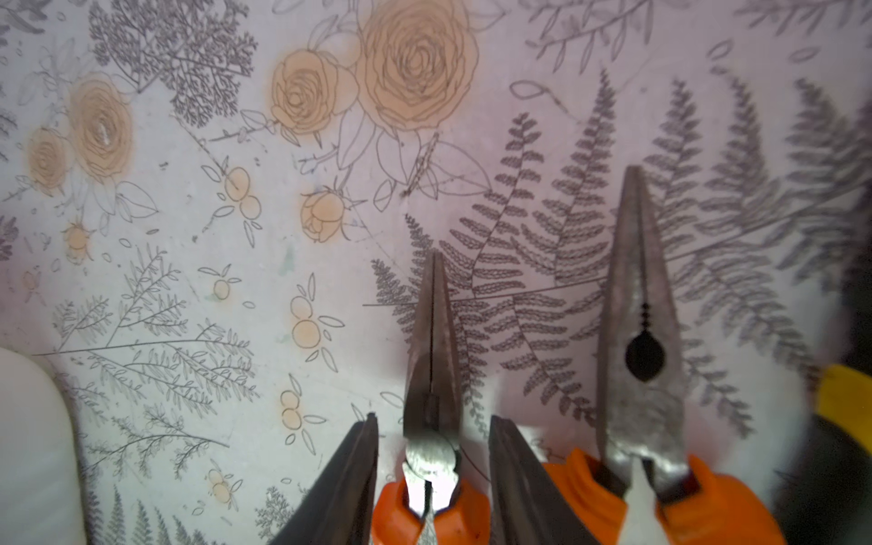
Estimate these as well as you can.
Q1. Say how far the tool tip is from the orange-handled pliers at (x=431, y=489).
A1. 1.5 cm.

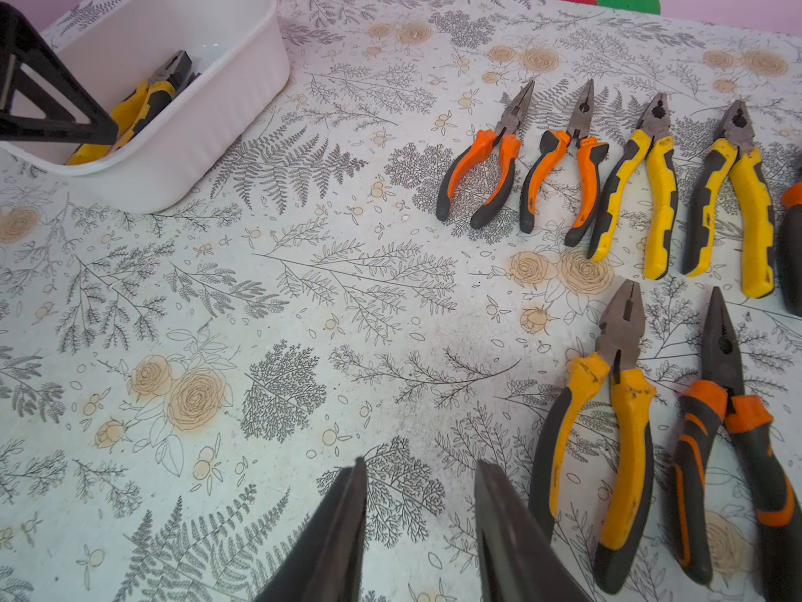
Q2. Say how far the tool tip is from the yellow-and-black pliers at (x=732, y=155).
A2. 33.7 cm.

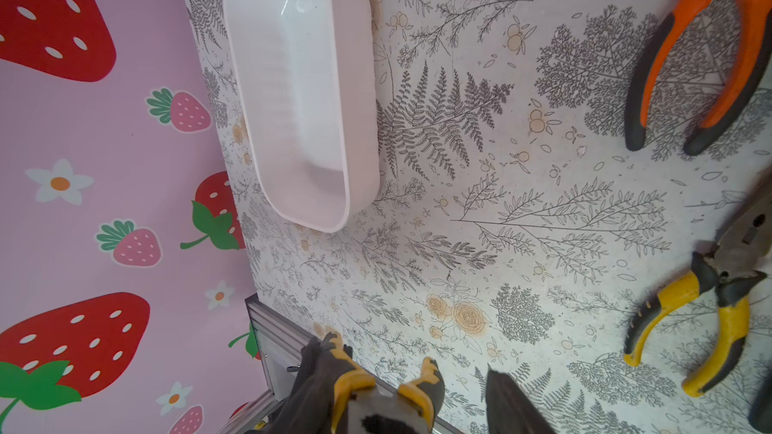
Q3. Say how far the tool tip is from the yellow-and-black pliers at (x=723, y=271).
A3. 22.2 cm.

